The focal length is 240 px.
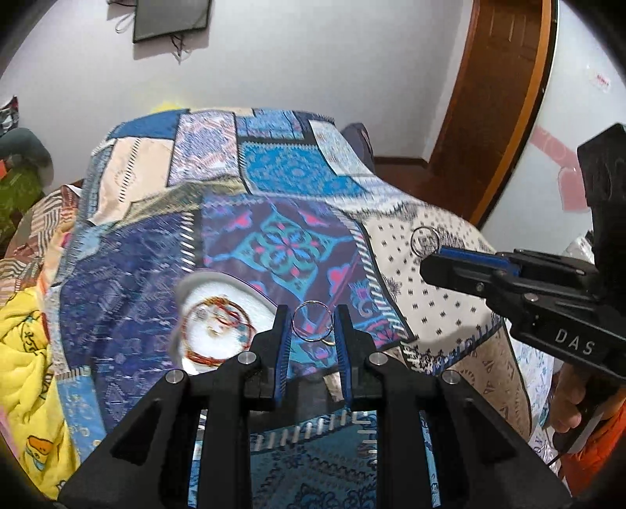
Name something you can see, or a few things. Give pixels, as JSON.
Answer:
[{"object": "thin silver hoop ring", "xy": [313, 321]}]

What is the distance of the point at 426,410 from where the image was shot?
6.0cm

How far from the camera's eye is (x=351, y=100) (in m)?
1.394

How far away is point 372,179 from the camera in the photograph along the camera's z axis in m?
0.592

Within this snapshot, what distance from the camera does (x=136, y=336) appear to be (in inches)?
6.74

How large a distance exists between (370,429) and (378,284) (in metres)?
0.169

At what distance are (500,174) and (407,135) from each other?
3.695 ft

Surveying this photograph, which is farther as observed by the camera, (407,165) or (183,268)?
(407,165)

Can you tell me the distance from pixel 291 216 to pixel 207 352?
198mm

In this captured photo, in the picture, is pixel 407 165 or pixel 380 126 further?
pixel 407 165

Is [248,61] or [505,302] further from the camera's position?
[248,61]

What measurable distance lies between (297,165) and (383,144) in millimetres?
1516

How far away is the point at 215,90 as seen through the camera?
1033mm

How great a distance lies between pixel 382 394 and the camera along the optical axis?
64 mm

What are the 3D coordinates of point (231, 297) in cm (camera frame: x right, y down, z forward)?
(-7.4, 4.0, 20.1)

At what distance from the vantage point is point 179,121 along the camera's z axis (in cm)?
54.0

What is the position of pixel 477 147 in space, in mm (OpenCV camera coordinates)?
(1287, -832, 1443)

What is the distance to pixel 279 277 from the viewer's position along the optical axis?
246 mm
